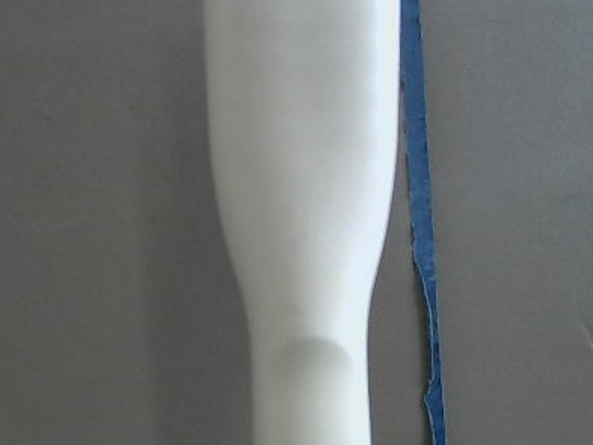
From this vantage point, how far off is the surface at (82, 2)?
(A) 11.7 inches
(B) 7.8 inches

A

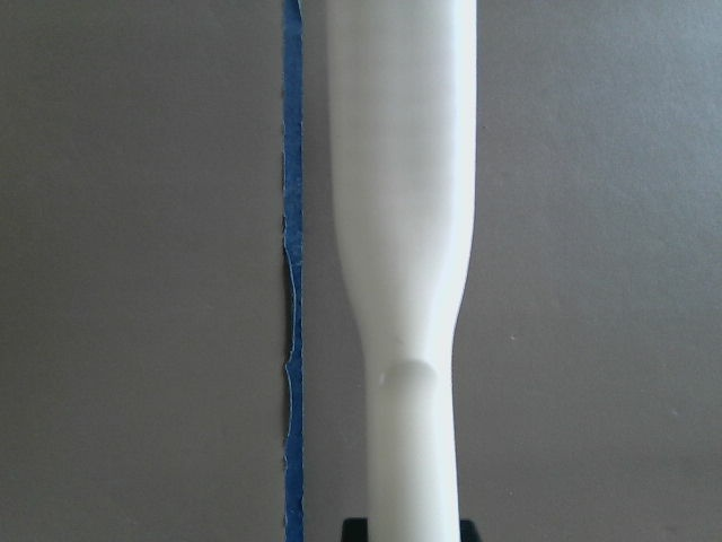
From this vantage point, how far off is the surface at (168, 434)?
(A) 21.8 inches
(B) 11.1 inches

B

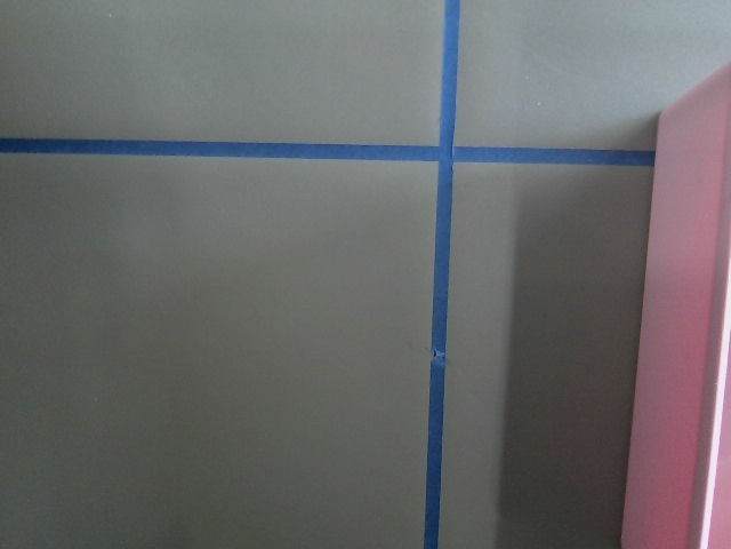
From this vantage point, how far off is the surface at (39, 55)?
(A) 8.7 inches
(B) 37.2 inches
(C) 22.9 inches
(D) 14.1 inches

D

